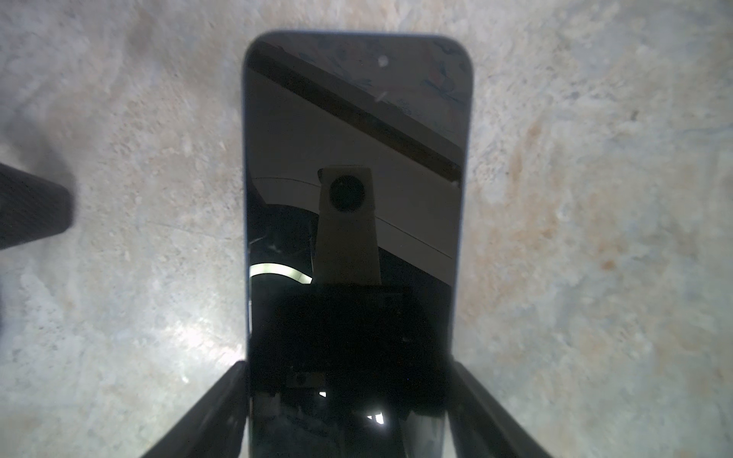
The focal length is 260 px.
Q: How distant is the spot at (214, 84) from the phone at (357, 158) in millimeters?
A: About 54 millimeters.
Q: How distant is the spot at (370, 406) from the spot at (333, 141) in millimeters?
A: About 86 millimeters.
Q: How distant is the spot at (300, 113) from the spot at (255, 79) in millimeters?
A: About 16 millimeters.
